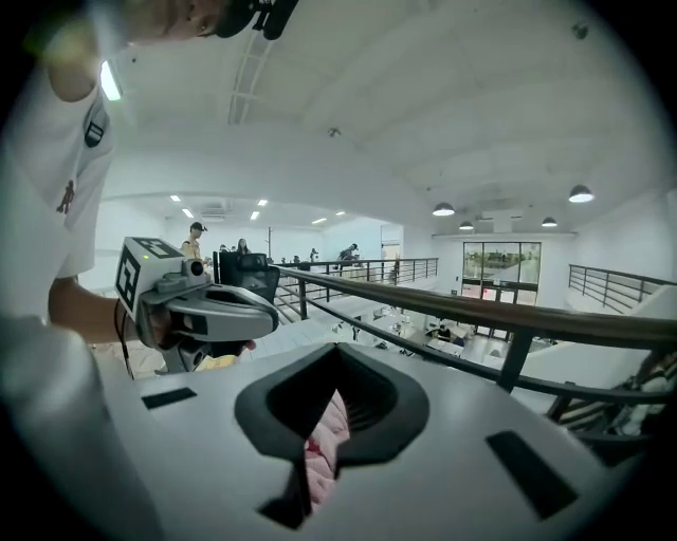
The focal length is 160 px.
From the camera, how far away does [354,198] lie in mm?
3613

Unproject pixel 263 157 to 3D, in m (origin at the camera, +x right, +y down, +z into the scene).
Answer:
(-1.329, -1.908, 2.330)

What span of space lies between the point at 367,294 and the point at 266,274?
106.3 cm

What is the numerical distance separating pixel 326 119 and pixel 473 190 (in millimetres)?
4723

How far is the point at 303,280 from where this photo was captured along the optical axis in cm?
130.0

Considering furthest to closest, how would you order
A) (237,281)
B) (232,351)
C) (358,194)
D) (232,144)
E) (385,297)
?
(358,194)
(232,144)
(237,281)
(385,297)
(232,351)

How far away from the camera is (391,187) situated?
412.2cm

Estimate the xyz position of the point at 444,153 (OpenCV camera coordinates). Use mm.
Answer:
(2408, -2568, 2779)

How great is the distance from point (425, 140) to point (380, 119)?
3.584ft

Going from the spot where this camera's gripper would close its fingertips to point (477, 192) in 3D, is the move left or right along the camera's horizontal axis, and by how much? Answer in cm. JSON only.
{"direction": "right", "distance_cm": 445.3}

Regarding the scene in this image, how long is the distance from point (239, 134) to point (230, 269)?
7.485 ft

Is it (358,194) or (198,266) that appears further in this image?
(358,194)

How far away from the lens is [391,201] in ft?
14.035

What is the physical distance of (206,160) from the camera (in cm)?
180.6

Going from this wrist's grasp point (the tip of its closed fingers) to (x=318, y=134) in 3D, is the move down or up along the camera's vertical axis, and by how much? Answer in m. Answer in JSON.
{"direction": "up", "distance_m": 2.746}

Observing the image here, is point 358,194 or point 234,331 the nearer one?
point 234,331

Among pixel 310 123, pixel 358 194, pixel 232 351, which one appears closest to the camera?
pixel 232 351

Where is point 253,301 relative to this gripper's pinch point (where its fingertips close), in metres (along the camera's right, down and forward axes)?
(-0.082, -0.016, 0.044)

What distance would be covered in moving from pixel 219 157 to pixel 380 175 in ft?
11.840

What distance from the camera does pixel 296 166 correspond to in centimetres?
270.0

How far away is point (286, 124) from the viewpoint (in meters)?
2.303

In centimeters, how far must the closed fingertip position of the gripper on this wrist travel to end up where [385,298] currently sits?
58.4

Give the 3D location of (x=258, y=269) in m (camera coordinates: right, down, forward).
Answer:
(-0.761, 0.038, 1.404)

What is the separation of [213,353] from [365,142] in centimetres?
398.0

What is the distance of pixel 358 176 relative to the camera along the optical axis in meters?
3.472

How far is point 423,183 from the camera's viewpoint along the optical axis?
4214 millimetres
